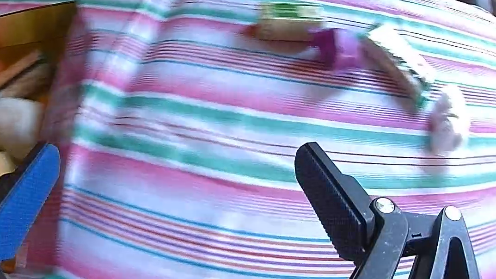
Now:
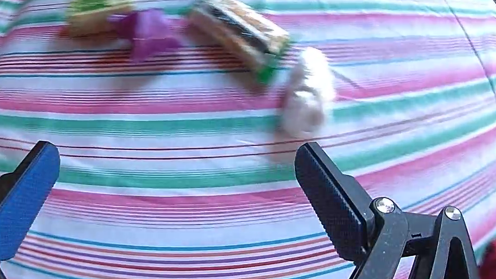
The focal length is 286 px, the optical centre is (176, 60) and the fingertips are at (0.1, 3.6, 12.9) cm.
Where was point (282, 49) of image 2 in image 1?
[431, 84]
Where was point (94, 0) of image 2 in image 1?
[285, 8]
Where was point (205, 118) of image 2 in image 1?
[380, 131]
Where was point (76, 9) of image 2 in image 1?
[271, 13]
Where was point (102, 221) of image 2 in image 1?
[302, 217]
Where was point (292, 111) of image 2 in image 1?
[443, 134]
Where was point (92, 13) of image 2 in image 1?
[287, 20]
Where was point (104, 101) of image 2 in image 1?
[301, 105]
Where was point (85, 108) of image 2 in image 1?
[284, 109]
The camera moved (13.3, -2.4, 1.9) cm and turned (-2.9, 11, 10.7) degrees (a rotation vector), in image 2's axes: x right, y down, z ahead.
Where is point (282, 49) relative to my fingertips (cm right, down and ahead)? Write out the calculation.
Same point in image 1: (431, 84)
Lens distortion: too large to triangulate
Depth ~ 24.5 cm
Right of the camera ~ 9.6 cm
Down from the camera ~ -1.0 cm
From the fingertips = (right, down, depth) - fingertips = (9.6, -1.0, 24.5) - (0.1, 3.6, 12.9) = (9.5, -4.6, 11.6) cm
Is that point where the fingertips would close? no
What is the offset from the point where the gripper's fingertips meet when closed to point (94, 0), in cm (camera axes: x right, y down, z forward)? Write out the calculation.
Same point in image 1: (285, 8)
Lens distortion: too large to triangulate
Depth ~ 28.2 cm
Right of the camera ~ -8.5 cm
Down from the camera ~ -6.2 cm
From the fingertips = (right, down, depth) - fingertips = (-8.5, -6.2, 28.2) - (0.1, 3.6, 12.9) = (-8.6, -9.8, 15.3) cm
Is that point where the fingertips would close? no
